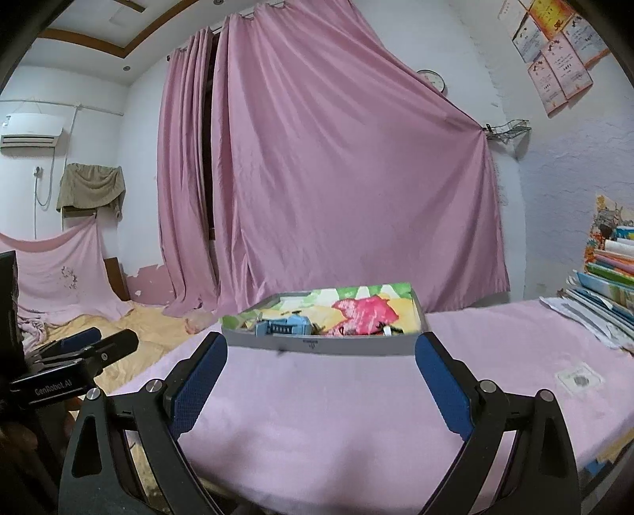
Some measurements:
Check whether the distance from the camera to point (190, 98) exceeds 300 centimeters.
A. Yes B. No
B.

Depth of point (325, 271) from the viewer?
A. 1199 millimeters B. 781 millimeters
A.

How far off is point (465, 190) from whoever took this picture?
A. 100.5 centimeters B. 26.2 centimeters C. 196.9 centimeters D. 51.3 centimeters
A.

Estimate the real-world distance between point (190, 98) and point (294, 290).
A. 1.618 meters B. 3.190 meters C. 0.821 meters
A.

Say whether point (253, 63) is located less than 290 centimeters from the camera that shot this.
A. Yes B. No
A.

